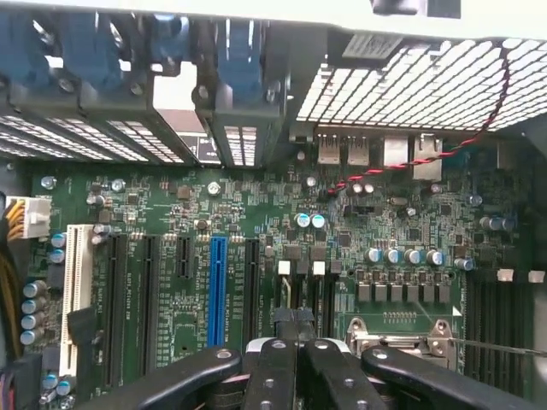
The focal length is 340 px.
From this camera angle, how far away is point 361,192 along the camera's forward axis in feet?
0.69

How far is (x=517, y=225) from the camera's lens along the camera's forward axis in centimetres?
22.3

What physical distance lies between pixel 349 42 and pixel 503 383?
0.24 metres

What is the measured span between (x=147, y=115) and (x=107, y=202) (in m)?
0.12

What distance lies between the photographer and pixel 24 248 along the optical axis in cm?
19.7

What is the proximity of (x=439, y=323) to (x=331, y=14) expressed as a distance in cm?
21.4

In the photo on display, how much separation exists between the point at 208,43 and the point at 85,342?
17.1 centimetres

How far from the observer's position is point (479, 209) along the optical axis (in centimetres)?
22.2

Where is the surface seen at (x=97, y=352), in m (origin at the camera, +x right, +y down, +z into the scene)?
(-0.107, 0.087, 0.203)

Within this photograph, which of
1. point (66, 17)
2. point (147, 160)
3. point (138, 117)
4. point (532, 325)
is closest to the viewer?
point (66, 17)

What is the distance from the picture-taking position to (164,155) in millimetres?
177

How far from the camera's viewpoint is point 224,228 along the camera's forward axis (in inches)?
8.30

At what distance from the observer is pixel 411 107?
5.97 inches

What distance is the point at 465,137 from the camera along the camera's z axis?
0.633 ft

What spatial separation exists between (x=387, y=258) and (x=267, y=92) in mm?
146

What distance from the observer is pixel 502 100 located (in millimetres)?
113

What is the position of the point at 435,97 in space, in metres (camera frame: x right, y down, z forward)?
(0.068, -0.046, 0.139)

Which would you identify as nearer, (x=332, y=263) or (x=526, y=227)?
(x=332, y=263)

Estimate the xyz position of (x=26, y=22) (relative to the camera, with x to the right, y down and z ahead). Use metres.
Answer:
(-0.064, -0.049, 0.087)

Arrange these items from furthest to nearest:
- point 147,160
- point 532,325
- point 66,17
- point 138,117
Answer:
point 532,325, point 147,160, point 138,117, point 66,17

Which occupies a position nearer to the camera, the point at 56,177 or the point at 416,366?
the point at 416,366

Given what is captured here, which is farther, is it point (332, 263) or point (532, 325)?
point (532, 325)

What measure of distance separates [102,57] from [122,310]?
0.16 metres
